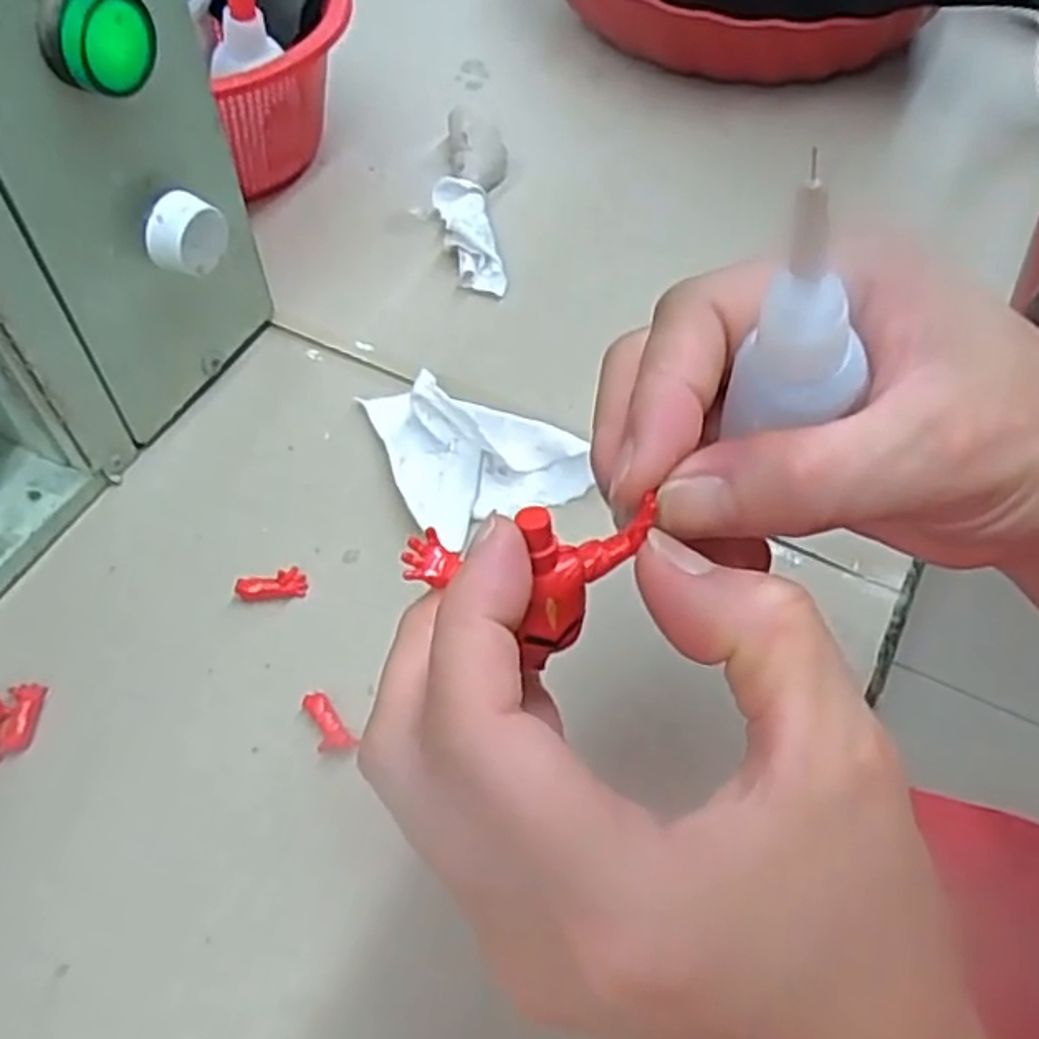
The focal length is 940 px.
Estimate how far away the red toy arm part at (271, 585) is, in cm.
32.1
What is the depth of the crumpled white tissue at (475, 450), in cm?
35.0
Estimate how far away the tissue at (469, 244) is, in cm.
42.6
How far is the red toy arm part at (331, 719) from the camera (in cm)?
29.2
